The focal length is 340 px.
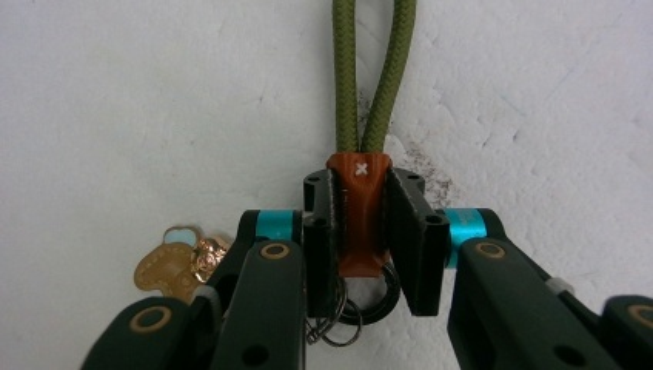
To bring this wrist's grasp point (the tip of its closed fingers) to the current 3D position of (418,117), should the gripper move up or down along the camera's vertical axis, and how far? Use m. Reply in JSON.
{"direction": "up", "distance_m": 0.029}

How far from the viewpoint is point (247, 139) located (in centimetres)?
11.5

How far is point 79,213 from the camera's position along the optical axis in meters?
0.117

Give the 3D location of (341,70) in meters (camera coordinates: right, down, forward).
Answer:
(0.004, -0.032, 0.092)

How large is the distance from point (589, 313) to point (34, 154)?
16.4 cm

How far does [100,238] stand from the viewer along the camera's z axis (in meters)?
0.117

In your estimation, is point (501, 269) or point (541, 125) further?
point (541, 125)

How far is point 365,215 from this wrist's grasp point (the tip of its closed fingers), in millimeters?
24

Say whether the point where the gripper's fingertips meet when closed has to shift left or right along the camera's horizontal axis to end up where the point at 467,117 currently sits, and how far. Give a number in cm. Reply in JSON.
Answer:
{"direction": "right", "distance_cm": 3.9}

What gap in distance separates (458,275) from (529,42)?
3.50 inches

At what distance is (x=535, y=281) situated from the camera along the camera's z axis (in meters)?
0.059

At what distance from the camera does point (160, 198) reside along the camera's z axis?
0.116m

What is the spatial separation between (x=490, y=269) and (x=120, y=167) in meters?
0.118

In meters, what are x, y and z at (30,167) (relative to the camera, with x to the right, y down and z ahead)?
(-0.105, -0.006, 0.117)

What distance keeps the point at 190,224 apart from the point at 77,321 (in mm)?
54

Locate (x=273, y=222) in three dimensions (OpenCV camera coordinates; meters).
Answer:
(-0.012, 0.009, 0.079)

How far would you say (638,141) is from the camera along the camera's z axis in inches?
4.37

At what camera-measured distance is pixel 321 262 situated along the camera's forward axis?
0.072m

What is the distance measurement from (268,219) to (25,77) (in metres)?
0.110

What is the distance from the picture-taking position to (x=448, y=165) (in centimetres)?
11.3

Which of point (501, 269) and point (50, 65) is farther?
point (50, 65)

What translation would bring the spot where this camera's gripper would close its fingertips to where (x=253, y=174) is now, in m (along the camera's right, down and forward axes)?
(-0.034, -0.010, 0.003)

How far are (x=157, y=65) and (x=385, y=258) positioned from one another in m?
0.100

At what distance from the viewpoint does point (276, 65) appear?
115mm

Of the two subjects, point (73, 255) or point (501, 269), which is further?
point (73, 255)
